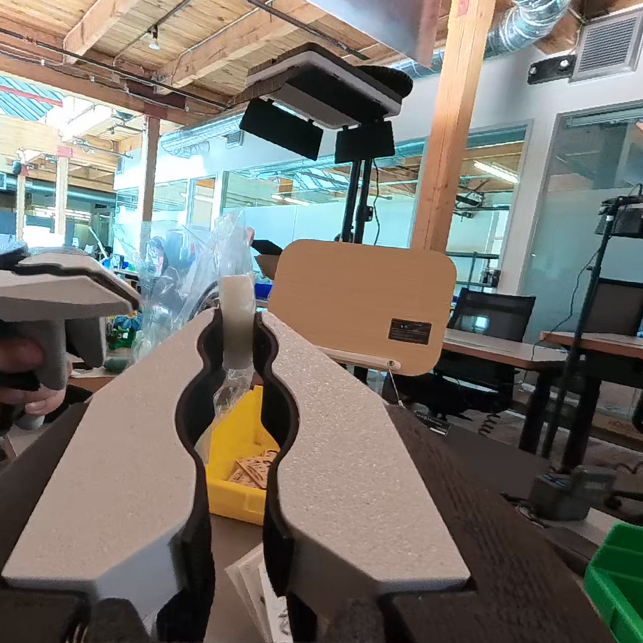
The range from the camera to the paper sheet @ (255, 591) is 35.6 centimeters.
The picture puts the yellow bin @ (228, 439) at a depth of 64.6 centimeters.
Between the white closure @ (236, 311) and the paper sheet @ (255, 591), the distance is 31.6 centimeters.
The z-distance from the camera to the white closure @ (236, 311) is 13.0 centimeters.
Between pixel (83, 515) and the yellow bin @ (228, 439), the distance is 60.6 centimeters.
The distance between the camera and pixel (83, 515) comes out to 6.5 centimeters.
